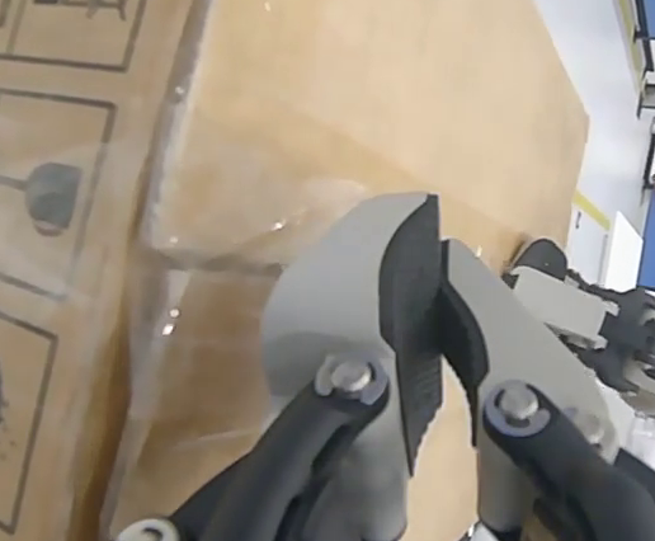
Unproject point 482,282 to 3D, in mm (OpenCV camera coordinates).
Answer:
(30, 2, 114)

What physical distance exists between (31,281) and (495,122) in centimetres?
16.2

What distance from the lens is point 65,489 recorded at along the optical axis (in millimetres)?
102

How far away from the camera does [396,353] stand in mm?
100

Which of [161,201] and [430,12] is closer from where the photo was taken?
[161,201]

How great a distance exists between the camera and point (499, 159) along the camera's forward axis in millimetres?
225

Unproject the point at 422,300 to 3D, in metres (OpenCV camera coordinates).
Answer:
(0.018, 0.006, 0.113)

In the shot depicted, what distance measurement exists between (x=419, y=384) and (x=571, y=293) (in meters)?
0.172

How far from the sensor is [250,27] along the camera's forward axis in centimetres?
10.6

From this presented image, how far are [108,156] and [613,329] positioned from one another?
23.3 centimetres

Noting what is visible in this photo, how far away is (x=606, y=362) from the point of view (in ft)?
0.883

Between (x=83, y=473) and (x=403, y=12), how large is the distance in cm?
11.9

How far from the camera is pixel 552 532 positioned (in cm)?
7.6

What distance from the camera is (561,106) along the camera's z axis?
0.285 metres

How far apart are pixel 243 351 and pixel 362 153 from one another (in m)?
0.054

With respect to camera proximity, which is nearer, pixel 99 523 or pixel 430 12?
pixel 99 523

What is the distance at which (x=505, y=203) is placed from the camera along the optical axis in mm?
243

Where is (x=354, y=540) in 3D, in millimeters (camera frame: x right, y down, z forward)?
(4, 41, 93)

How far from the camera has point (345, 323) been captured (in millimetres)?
97

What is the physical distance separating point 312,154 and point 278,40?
0.082 feet
